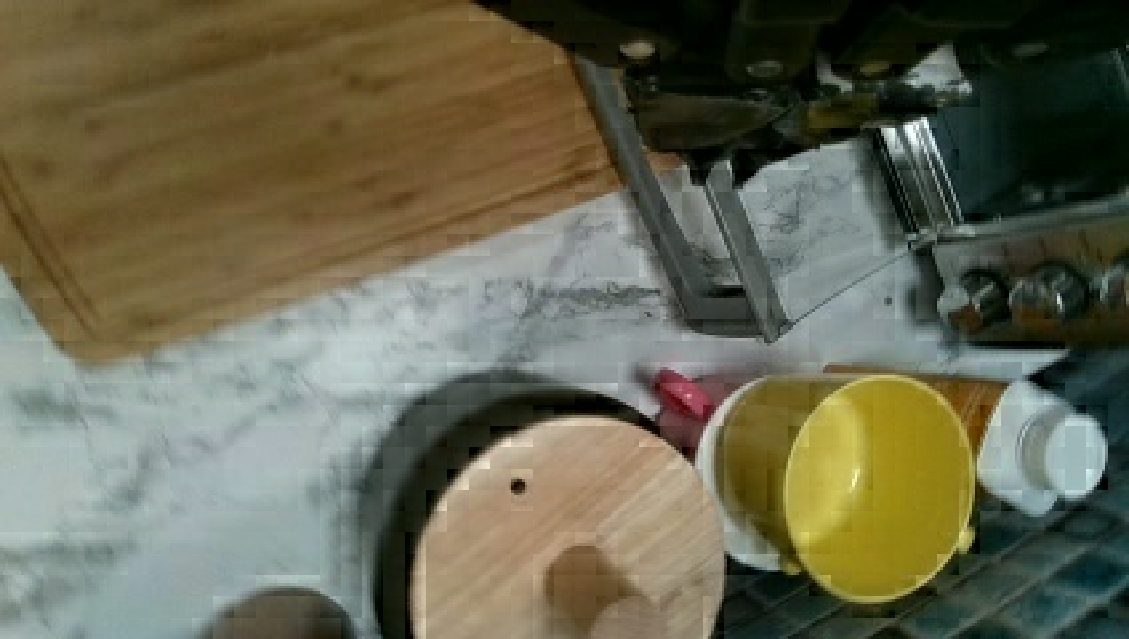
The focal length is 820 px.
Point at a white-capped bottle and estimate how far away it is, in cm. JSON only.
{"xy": [1053, 445], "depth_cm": 39.4}
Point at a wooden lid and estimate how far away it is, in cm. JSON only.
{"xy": [573, 531], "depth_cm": 35.7}
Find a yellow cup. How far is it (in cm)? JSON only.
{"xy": [853, 485], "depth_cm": 47.0}
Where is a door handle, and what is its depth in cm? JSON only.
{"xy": [680, 240], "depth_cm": 50.5}
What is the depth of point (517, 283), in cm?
51.2
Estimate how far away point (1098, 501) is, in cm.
46.9
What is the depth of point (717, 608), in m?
0.38
